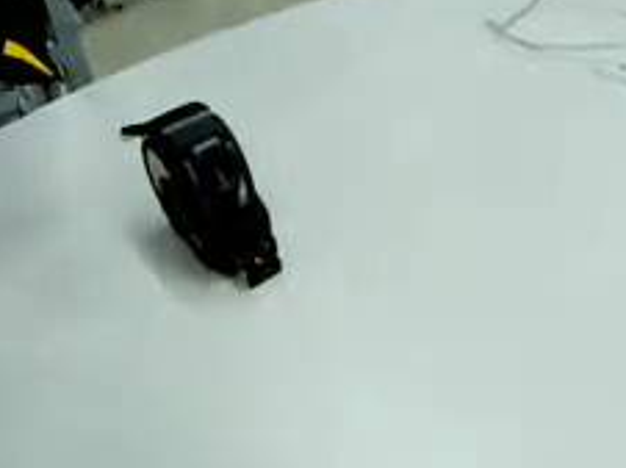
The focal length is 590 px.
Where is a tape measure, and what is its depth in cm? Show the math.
Position in the image: (209, 184)
Opposite edges: (165, 111), (258, 284)
Span in the image = √((258 − 165)² + (284 − 111)²) = 196 px
Actual span ≈ 11.3 cm
Distance = focal length × actual span ÷ span in the image = 590 × 11.3 ÷ 196 = 34.0 cm
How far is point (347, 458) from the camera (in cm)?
22.7
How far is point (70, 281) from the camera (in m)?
0.332
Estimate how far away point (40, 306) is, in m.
0.314
